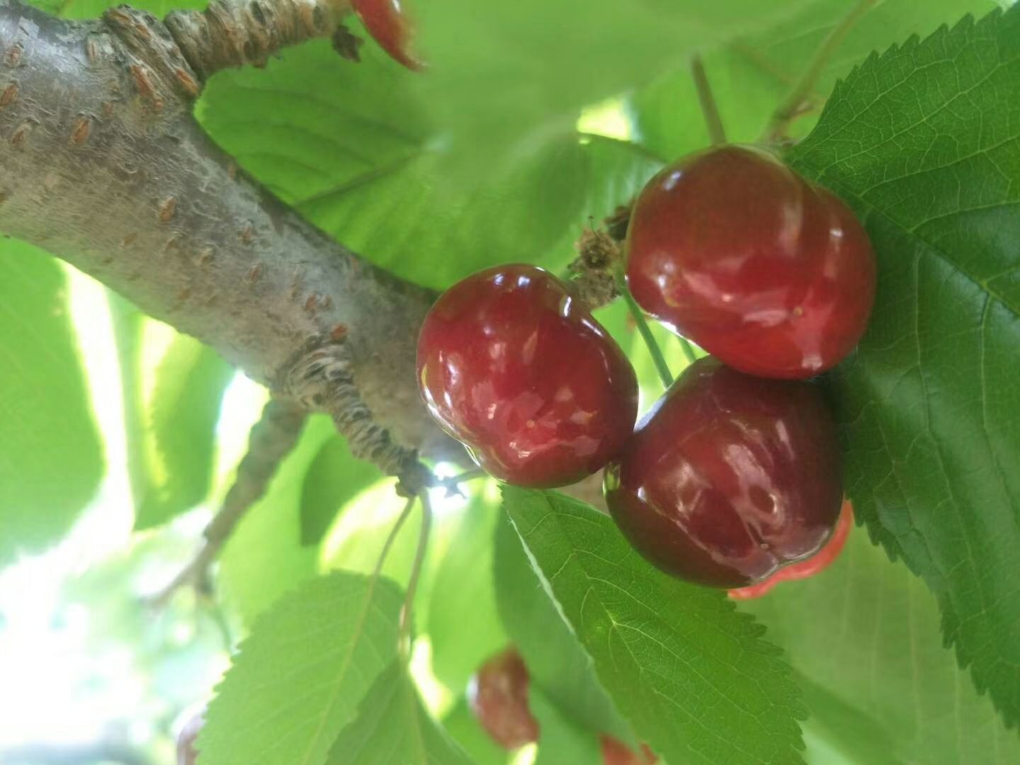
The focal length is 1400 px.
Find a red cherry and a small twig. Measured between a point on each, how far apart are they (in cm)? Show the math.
Red cherry: at (752, 262), depth: about 12.4 cm
Small twig: at (244, 489), depth: about 20.1 cm
Difference across the image: about 6.5 cm
Depth difference = 20.1 - 12.4 = 7.7 cm
Total distance = sqrt(difference across the image^2 + depth difference^2) = sqrt(6.5^2 + 7.7^2) = 10.1 cm
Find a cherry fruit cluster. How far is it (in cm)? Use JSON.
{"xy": [721, 409], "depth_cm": 13.4}
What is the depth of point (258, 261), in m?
0.159
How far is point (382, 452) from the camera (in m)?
0.164
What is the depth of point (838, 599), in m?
0.201
